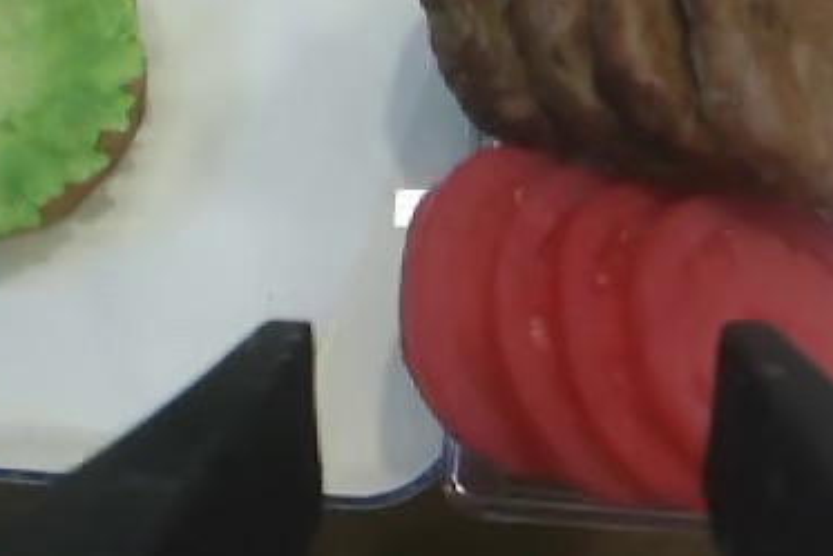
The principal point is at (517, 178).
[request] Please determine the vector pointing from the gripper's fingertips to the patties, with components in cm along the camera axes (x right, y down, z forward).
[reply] (4.4, -6.3, 13.5)
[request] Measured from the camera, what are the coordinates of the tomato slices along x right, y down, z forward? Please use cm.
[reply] (3.2, 4.0, 25.2)
